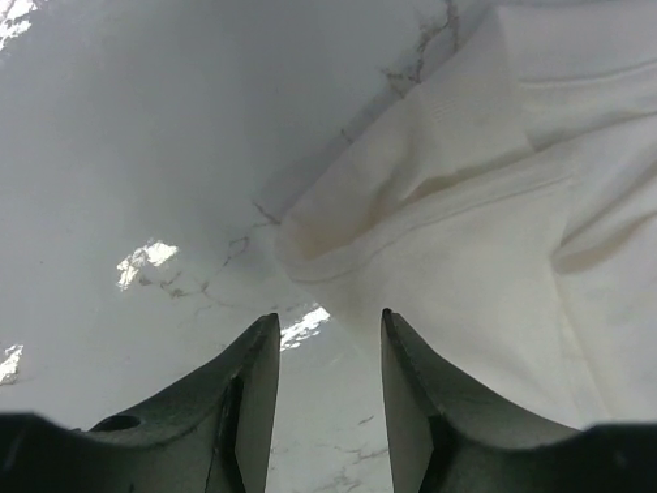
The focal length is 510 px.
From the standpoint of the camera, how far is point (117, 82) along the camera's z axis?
0.12m

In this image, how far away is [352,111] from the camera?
0.457ft

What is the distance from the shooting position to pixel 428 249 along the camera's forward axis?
167 millimetres

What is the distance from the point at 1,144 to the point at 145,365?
0.267ft

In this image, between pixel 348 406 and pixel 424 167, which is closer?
pixel 424 167

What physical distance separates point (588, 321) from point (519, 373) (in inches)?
1.41

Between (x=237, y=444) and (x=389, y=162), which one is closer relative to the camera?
(x=237, y=444)

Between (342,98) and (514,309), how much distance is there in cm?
10.9

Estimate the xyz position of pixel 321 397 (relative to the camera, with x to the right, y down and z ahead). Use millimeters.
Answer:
(-3, 59, 199)

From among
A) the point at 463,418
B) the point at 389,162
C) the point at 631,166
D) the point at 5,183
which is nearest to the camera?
the point at 463,418

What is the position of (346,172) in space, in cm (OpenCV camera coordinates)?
(0.5, -2.1, 14.8)

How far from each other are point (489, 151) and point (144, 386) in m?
0.14

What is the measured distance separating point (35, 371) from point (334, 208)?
10.7 cm

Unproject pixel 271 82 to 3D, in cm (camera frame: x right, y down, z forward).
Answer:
(-1.4, -4.1, 13.0)

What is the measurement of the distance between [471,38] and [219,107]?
0.225ft

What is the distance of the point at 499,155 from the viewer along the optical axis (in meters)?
0.16

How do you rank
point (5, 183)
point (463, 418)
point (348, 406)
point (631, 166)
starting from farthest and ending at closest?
point (348, 406)
point (631, 166)
point (5, 183)
point (463, 418)

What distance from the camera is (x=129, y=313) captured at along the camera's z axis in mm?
156

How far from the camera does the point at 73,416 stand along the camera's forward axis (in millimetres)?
173

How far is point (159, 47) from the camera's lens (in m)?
0.12

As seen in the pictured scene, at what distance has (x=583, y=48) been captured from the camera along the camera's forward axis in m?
0.15

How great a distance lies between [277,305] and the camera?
6.65 inches

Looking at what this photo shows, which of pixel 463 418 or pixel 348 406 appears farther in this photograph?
pixel 348 406
